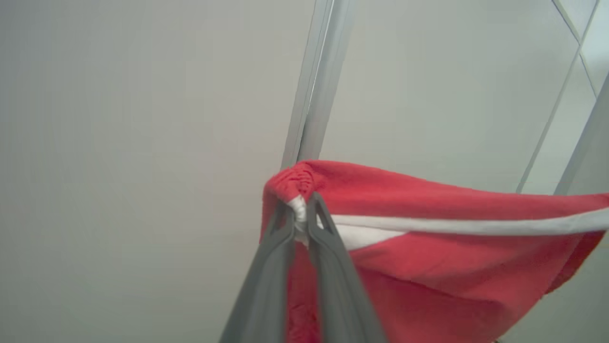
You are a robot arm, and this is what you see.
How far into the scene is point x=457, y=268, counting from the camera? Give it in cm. It's roughly 12.2 cm from the lens.
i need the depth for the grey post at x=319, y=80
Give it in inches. Around 15.2 in.
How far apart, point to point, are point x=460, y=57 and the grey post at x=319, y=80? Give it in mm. The distance is about 395 mm.
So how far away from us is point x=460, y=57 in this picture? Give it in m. Estimated at 0.538 m.
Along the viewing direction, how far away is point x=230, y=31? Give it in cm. I'd say 28.9 cm.
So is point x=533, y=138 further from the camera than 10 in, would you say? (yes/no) Yes.
